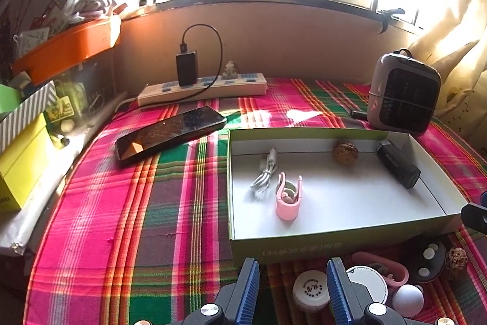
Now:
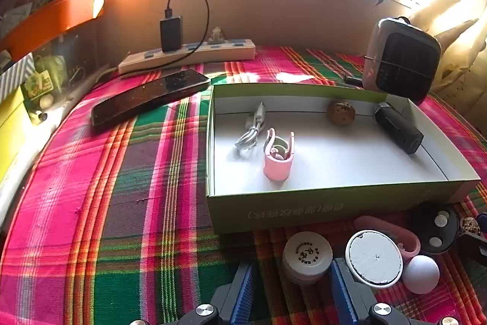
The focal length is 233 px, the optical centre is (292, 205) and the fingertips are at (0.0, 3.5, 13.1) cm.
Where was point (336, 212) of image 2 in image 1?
[336, 249]
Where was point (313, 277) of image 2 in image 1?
[316, 307]
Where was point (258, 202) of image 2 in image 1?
[271, 242]
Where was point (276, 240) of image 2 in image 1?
[285, 271]
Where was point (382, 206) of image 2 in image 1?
[378, 241]
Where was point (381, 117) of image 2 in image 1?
[383, 154]
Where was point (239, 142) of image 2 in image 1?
[254, 185]
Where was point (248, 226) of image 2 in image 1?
[262, 260]
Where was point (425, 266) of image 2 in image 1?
[411, 294]
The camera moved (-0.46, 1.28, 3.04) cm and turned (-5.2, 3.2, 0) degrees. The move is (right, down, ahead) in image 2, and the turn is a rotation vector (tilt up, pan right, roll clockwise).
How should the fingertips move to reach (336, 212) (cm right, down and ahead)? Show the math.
Match in image 1: (336, 249)
Lens distortion: small
Without the rotation = (336, 249) rotated by (5.2, -3.2, 0) degrees = (322, 227)
Shift in y = 227 − 212 = 15 px
Pixels from centre = 227 − 205 = 22 px
Depth = (focal length × move down − pixels from centre × move ahead) / shift = (233 × 1.28 − 22 × 3.04) / 15 = (298.24 − 66.88) / 15 = 231.36 / 15 = 15.4 cm
Right of the camera = (x − centre x) × depth / focal length = (336 − 292) × 15.4 / 233 = 2.9 cm
Down from the camera = (y − centre y) × depth / focal length = (212 − 205) × 15.4 / 233 = 0.5 cm
From the fingertips = (right, down, depth) − fingertips = (2.9, 0.5, 15.4) − (0.0, 3.5, 13.1) = (2.9, -3.0, 2.3) cm
Would the fingertips close on that exact spot? no
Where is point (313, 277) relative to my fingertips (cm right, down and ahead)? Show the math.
Match in image 1: (316, 307)
Lens distortion: too large to triangulate
Depth ≈ 11.7 cm
Right of the camera = (x − centre x) × depth / focal length = (313 − 292) × 11.7 / 233 = 1.1 cm
Down from the camera = (y − centre y) × depth / focal length = (277 − 205) × 11.7 / 233 = 3.6 cm
From the fingertips = (right, down, depth) − fingertips = (1.1, 3.6, 11.7) − (0.0, 3.5, 13.1) = (1.1, 0.1, -1.4) cm
Would the fingertips close on that exact spot? yes
